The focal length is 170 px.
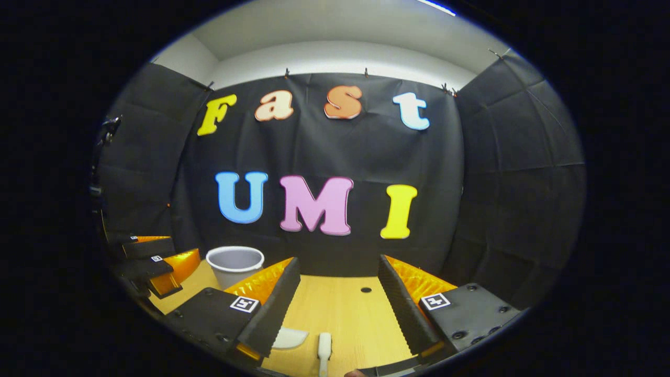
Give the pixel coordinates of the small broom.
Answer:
[324, 351]

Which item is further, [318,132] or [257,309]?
[318,132]

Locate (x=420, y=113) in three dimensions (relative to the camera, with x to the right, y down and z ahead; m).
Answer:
(0.383, -0.441, 0.570)

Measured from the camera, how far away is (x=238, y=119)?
0.601 meters

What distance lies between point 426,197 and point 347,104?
21.35 inches

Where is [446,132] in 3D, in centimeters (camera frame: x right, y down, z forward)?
(49.0, -35.1, 55.3)

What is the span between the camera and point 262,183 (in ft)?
2.136

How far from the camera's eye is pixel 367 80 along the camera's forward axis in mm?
564

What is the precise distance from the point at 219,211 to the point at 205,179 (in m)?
0.183

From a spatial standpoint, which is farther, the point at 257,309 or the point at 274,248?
the point at 274,248

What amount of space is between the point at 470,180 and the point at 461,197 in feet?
0.321

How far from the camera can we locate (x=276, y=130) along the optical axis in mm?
612

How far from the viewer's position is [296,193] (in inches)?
25.96

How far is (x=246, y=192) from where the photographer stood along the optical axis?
0.660m

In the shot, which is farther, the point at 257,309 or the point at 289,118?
the point at 289,118

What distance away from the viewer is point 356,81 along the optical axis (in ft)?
1.866

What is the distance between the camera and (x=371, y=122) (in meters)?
0.601

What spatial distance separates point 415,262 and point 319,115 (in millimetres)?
841
